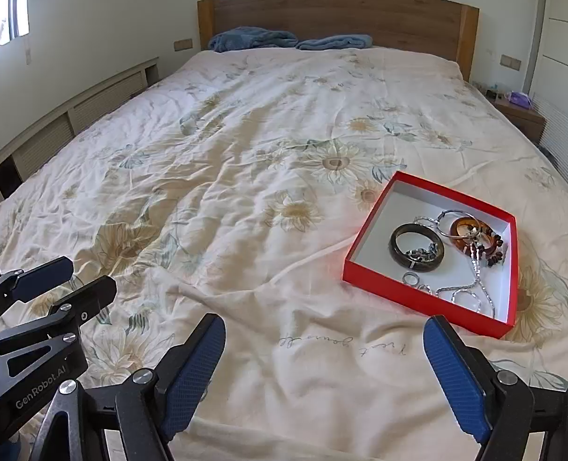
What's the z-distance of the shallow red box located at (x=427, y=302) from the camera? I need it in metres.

It's roughly 0.268 metres from the lens.

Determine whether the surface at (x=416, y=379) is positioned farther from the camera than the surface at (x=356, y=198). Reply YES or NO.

NO

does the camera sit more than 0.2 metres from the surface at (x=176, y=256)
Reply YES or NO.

YES

